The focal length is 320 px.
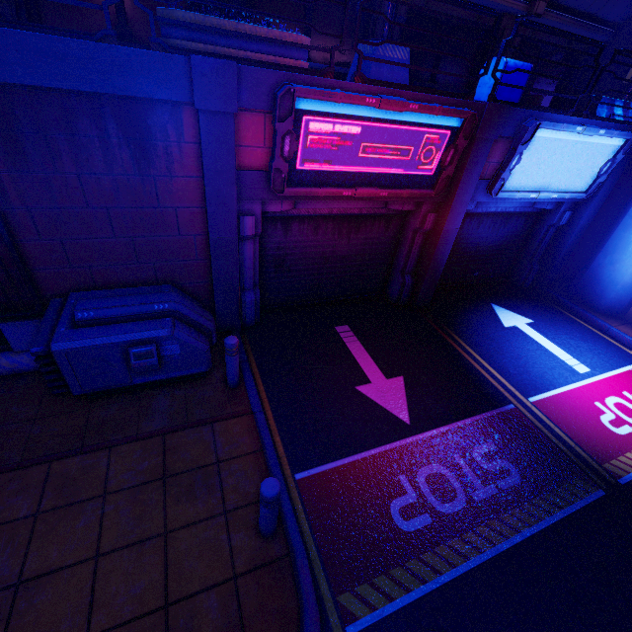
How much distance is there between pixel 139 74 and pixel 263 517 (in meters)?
5.65

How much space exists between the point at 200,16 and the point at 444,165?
4.72 meters

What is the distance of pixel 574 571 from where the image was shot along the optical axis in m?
4.16

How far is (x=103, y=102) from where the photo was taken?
4.29m

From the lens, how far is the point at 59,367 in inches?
178

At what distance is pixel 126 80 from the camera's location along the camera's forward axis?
4.04 metres

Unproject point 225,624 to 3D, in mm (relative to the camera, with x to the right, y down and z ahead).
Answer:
(-926, 3162, 3238)

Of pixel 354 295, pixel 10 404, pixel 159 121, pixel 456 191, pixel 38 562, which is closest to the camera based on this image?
pixel 38 562

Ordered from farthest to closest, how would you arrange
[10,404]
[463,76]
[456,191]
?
[456,191] → [463,76] → [10,404]

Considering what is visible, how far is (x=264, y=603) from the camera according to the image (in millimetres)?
3400

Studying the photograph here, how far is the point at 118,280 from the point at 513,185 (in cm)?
870

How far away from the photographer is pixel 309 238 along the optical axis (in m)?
7.35

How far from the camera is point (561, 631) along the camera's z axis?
3650mm

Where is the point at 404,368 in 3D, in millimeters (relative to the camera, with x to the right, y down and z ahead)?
(1928, 1153, 6895)

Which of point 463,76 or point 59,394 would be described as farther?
point 463,76

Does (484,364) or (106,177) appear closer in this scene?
(106,177)

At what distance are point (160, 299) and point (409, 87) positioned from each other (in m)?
5.63

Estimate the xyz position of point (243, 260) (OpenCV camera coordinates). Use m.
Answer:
(-1.51, -1.16, 6.58)

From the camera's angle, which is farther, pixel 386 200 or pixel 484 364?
pixel 484 364

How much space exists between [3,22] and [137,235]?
8.92ft

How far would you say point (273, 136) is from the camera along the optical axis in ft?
16.2

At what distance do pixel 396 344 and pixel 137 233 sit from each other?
5801 millimetres

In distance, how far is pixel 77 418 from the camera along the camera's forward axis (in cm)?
487
